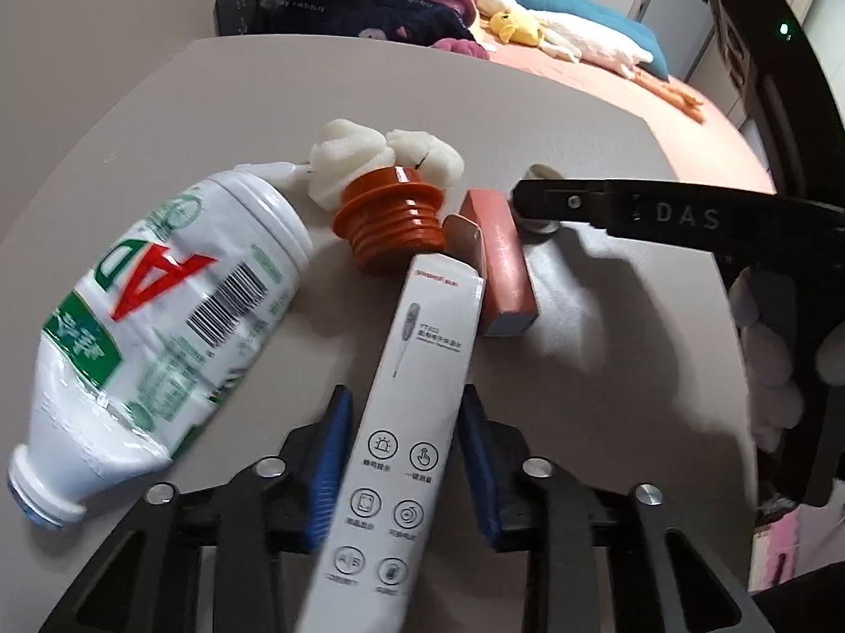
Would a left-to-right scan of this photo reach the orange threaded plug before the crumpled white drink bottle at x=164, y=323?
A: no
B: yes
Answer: A
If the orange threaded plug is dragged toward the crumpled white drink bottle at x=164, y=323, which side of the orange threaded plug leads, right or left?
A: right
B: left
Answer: B
